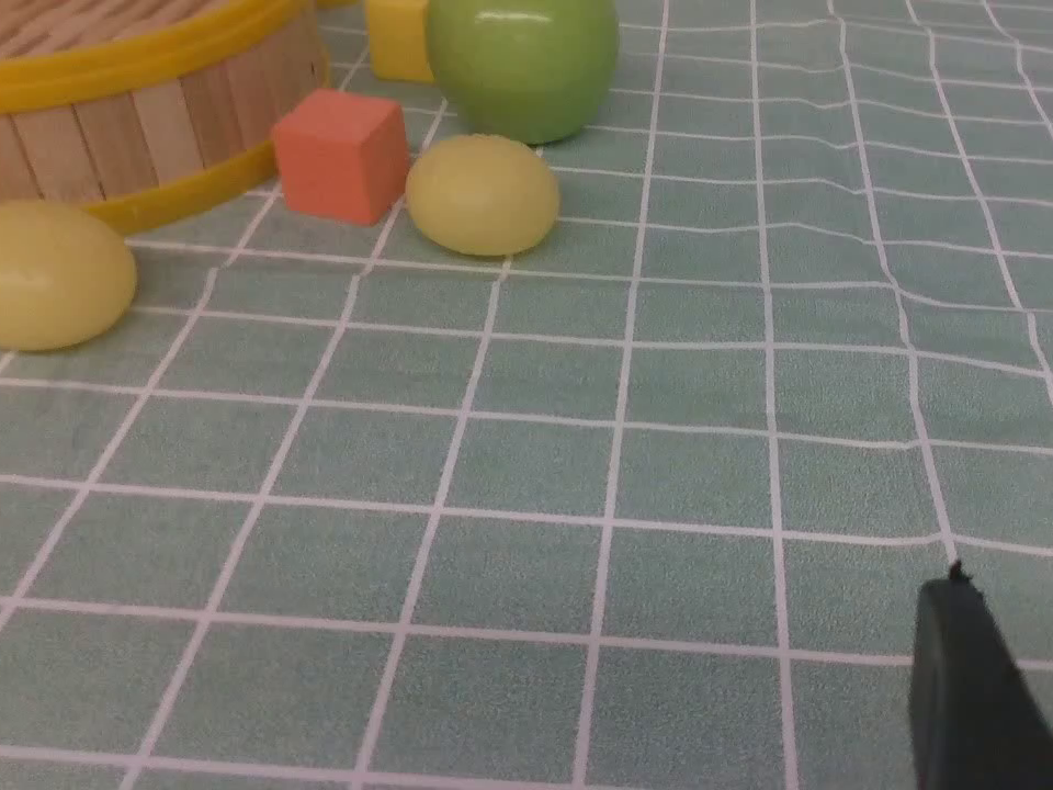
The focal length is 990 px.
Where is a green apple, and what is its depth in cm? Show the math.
Position in the image: (521, 53)
Endpoints: (432, 72), (612, 72)
Apparent size = 612 - 432 = 180 px
Actual size: about 7.7 cm
Depth = focal length * actual size / apparent size = 990 * 7.7 / 180 = 42.4 cm
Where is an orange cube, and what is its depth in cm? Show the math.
Position in the image: (340, 135)
Endpoints: (329, 217), (350, 94)
Apparent size = sqrt((350 - 329)^2 + (217 - 94)^2) = 125 px
Actual size: about 4.9 cm
Depth = focal length * actual size / apparent size = 990 * 4.9 / 125 = 38.8 cm
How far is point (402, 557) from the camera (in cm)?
27.3
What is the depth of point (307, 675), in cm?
24.7
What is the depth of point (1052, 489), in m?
0.297
